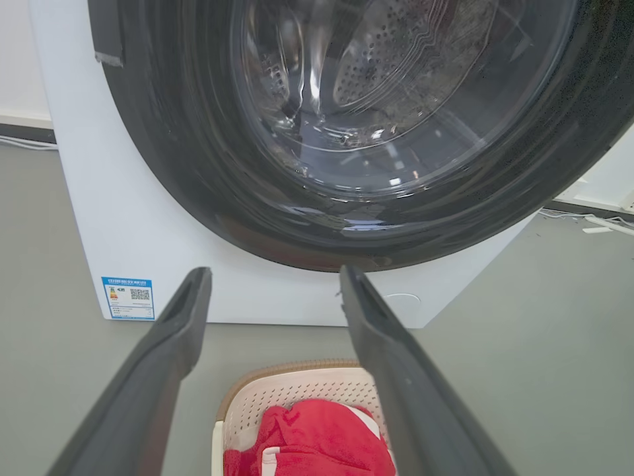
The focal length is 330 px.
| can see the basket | yes |
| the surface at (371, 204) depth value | 37.8 cm |
